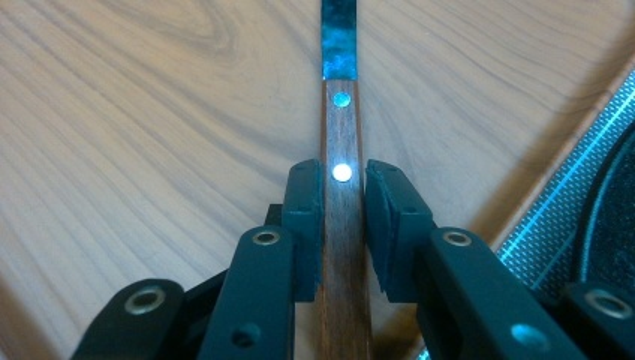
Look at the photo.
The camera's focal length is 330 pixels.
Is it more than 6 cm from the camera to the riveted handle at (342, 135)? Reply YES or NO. YES
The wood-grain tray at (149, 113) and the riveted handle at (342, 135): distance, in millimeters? about 77 mm
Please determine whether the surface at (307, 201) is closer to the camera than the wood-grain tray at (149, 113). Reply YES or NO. YES
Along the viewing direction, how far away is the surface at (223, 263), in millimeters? about 108 mm
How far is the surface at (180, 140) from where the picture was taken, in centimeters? about 12 cm
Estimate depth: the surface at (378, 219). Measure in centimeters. about 8 cm
